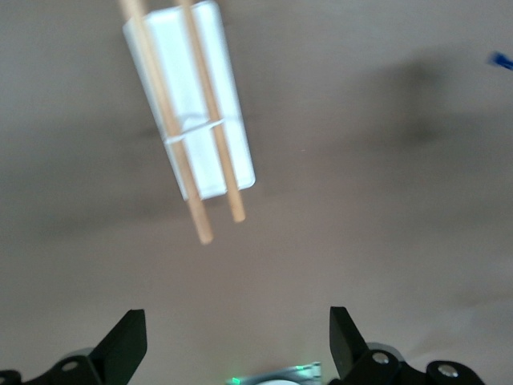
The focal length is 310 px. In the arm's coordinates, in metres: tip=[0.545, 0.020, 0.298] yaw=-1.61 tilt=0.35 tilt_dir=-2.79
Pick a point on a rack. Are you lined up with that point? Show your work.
Rack: at (191, 104)
Where the gripper would land: (224, 180)
Error right in the image ≈ -0.035 m
Error up in the image ≈ 0.073 m
Image right, in the arm's axes = (cos(yaw), sin(yaw)) = (cos(-1.61), sin(-1.61)) = (-0.039, -0.999)
Image up, in the arm's axes = (-sin(yaw), cos(yaw)) = (0.999, -0.039)
Move = error right · image right + error up · image up = -0.035 · (-0.039, -0.999) + 0.073 · (0.999, -0.039) = (0.074, 0.032) m
Goal = tip + move = (0.545, 0.020) + (0.074, 0.032) = (0.619, 0.052) m
Distance to move = √(0.074² + 0.032²) = 0.081 m
Lined up (within 0.02 m)? 0.081 ≥ 0.02, so no
